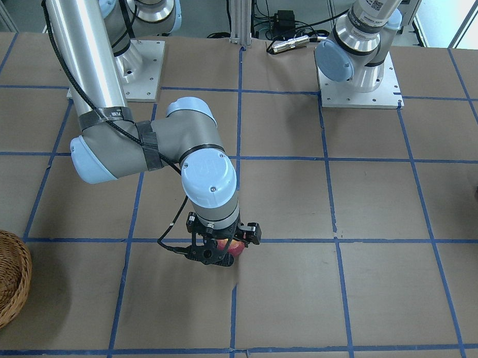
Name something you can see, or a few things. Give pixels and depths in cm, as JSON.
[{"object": "black power adapter", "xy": [285, 22], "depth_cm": 222.9}, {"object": "silver metal cylinder", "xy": [301, 41], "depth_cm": 121.2}, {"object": "aluminium frame post", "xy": [240, 9], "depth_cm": 108.6}]
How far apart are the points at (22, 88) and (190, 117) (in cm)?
79.2
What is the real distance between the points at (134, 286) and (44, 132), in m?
0.525
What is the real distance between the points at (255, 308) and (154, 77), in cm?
74.1
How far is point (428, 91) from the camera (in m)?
1.137
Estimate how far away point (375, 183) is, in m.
0.951
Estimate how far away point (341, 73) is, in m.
0.906
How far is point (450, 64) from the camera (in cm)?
120.6
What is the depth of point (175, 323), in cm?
75.3
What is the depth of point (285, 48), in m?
1.173
